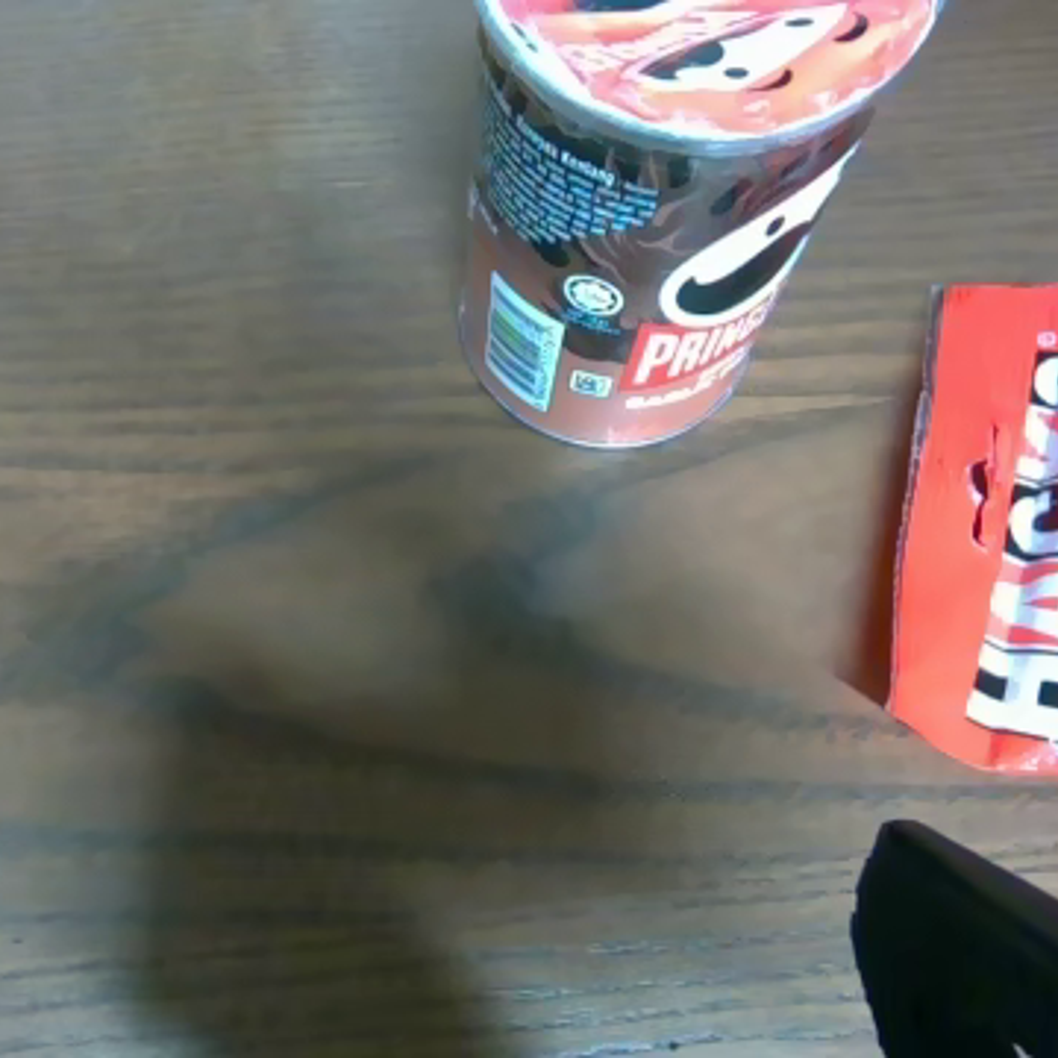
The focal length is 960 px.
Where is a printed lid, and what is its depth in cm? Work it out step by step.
Pixel: (706, 72)
Edges: (521, 72), (897, 72)
Apparent span = 897 - 521 = 376 px
Real span: about 5.0 cm
Depth = focal length * real span / apparent span = 960 * 5.0 / 376 = 12.8 cm
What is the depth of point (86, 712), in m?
0.199
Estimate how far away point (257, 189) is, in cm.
24.5
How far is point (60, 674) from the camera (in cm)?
20.2
